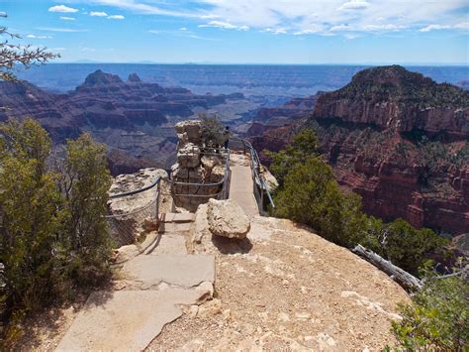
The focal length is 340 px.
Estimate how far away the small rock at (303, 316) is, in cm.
611.7
